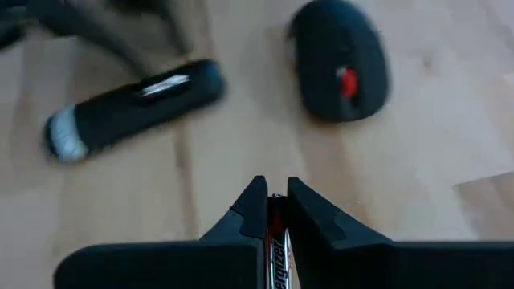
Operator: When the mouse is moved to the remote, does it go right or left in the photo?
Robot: Left.
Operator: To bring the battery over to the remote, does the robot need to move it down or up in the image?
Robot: Up.
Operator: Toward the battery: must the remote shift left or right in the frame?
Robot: Right.
